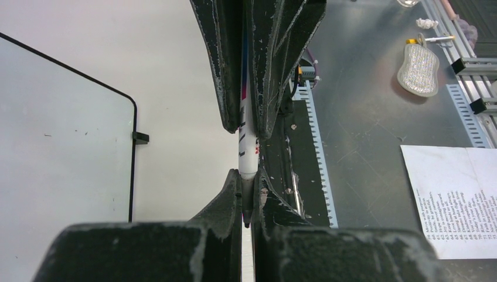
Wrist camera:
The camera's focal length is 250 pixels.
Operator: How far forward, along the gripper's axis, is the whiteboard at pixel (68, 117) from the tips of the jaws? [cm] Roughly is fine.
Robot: 16 centimetres
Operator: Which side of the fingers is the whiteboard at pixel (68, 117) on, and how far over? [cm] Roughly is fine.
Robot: left by 24 centimetres
